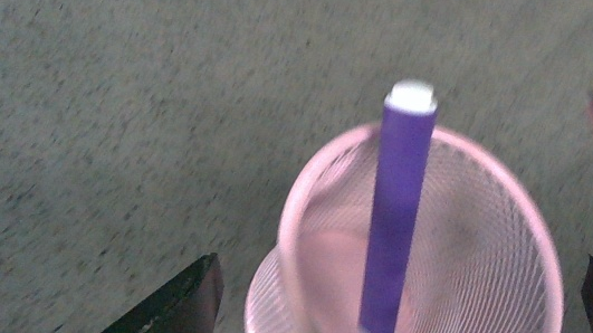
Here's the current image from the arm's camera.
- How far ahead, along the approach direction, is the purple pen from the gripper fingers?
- roughly 1.3 inches
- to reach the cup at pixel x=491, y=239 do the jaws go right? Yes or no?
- yes
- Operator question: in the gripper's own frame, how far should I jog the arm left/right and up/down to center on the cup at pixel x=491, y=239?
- 1.5 inches to the right and 1.0 inches down
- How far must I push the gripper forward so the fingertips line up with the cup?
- roughly 1.8 inches
